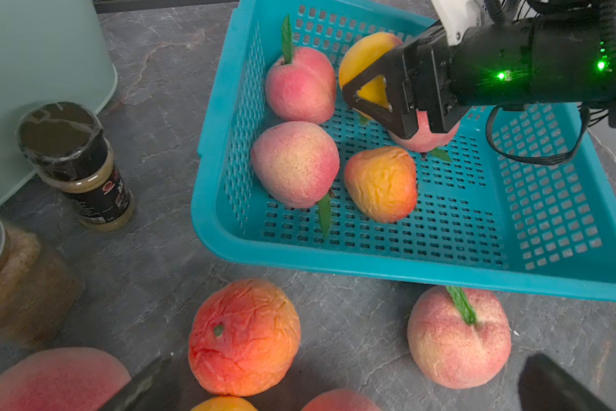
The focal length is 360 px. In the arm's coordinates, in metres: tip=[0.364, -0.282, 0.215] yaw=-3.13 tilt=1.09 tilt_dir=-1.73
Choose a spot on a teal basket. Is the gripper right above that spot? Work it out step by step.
Teal basket: at (507, 225)
Where the gripper would land: (260, 405)
Offset right in the image ≈ 0.252 m
Offset up in the image ≈ 0.163 m
Image right, in the arm's axes = (cos(yaw), sin(yaw)) = (cos(-3.13), sin(-3.13)) = (-1.000, -0.012)
Image up, in the arm's axes = (-sin(yaw), cos(yaw)) = (0.012, -1.000)
Move = offset right · image right + offset up · image up = 0.252 · (-1.000, -0.012) + 0.163 · (0.012, -1.000) = (-0.250, -0.166) m
Target = tip + move = (0.364, -0.282) + (-0.250, -0.166) = (0.114, -0.448) m
Length of the move = √((-0.250)² + (-0.166)²) = 0.300 m
Lined up (within 0.02 m)? 0.300 ≥ 0.02, so no
